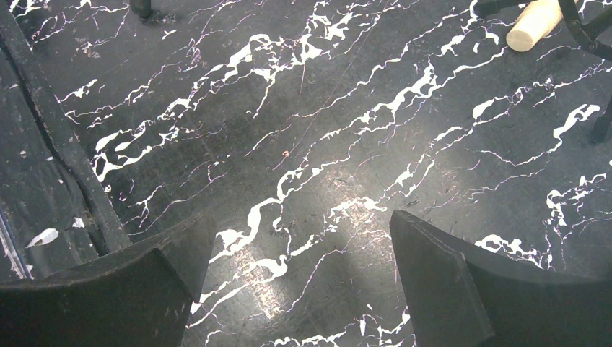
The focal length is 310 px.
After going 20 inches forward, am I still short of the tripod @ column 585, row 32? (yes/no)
no

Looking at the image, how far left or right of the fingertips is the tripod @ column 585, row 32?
right by 10.1 inches

